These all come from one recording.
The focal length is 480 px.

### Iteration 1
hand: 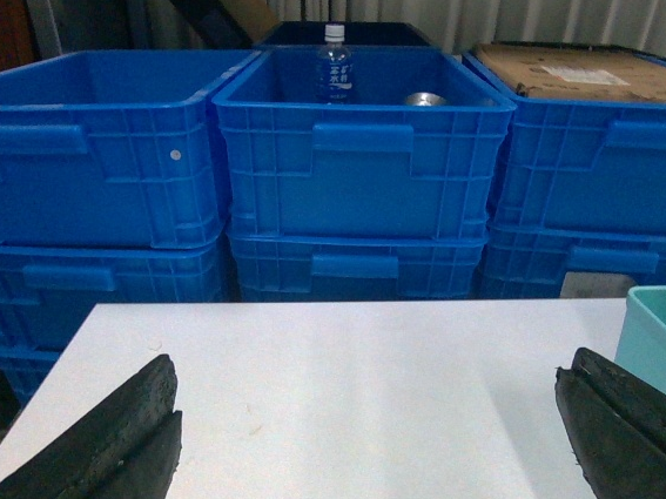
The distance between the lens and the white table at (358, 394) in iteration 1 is 43 centimeters.
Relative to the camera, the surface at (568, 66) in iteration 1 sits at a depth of 75 centimeters.

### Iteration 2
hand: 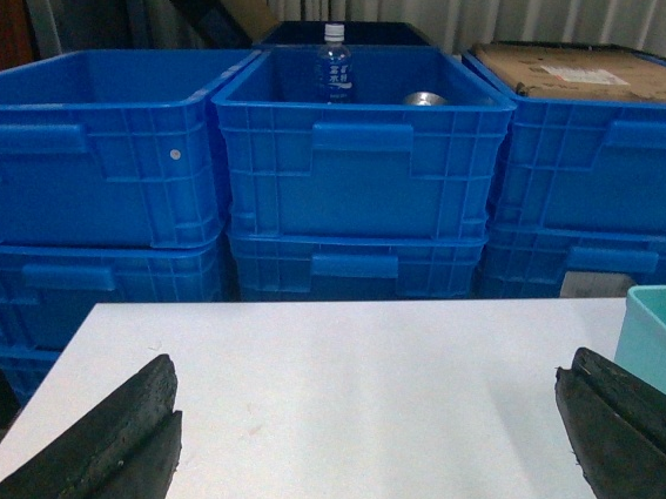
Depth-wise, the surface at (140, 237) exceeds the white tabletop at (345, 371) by 7 centimeters.
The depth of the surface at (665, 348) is 34 centimeters.

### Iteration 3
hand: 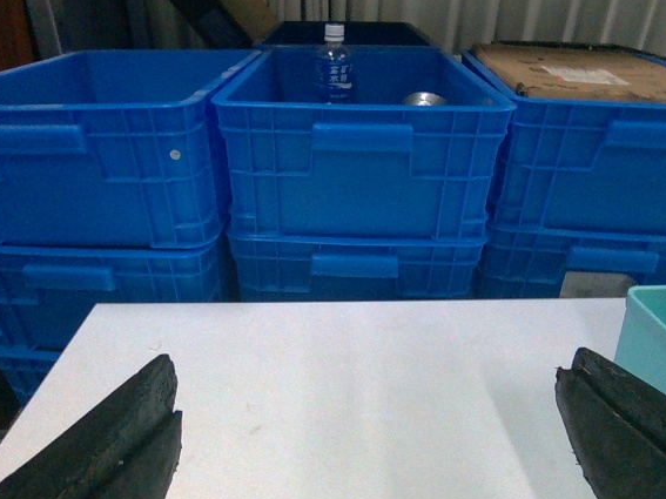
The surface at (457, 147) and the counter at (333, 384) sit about 28 centimeters from each other.

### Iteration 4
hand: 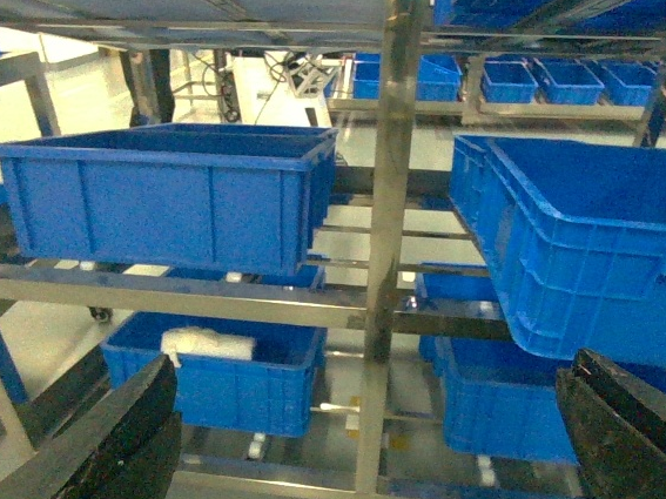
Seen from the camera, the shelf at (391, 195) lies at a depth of 55 centimeters.

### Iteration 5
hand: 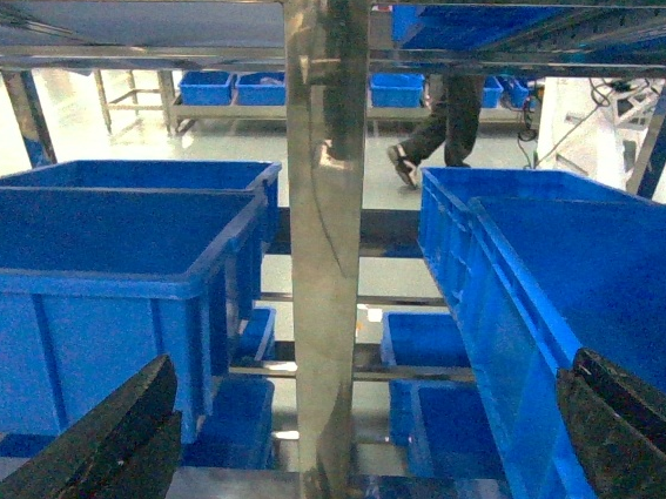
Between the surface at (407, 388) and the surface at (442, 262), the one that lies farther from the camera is the surface at (407, 388).
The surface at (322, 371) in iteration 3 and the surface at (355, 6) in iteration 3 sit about 174 centimeters from each other.
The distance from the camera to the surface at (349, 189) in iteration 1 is 53 centimeters.
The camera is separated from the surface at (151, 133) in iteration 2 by 46 centimeters.
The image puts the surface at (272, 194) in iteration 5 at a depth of 92 centimeters.
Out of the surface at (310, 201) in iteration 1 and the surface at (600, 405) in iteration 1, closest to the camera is the surface at (600, 405) in iteration 1.
